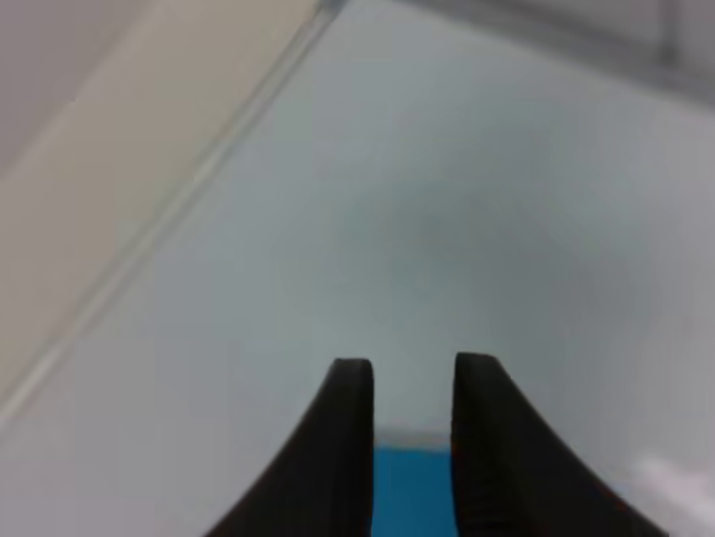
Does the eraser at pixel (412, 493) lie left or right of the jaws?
right
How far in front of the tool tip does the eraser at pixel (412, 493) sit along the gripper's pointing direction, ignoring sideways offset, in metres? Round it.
0.20 m
